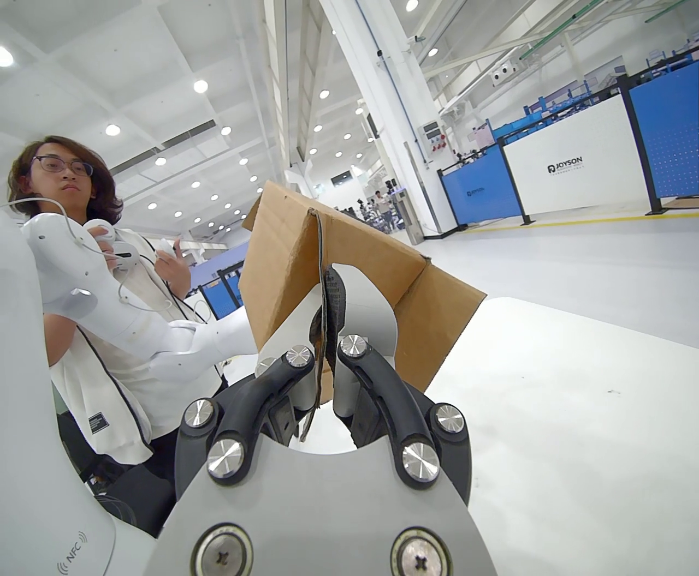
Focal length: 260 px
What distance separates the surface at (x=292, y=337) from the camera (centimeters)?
9.7 cm

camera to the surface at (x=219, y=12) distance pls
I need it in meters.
2.919 m

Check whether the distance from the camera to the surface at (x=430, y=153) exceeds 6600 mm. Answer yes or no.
no

